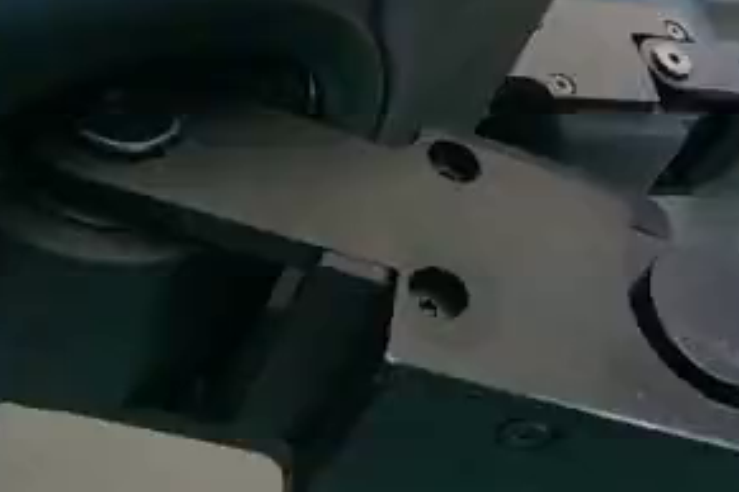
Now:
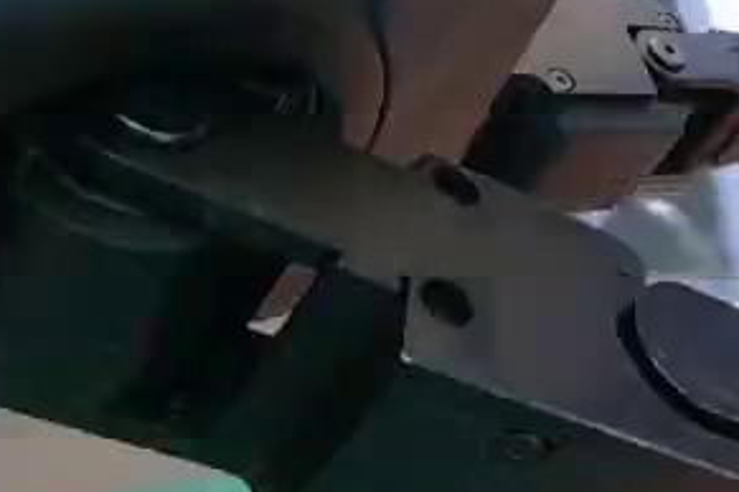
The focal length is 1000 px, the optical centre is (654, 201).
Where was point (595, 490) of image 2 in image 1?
on the gripper
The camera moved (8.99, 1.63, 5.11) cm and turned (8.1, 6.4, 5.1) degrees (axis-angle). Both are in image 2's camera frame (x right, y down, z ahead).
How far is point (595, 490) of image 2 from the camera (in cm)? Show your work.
In image 1: it moves with the camera, so can't triangulate
Estimated depth: about 7.0 cm
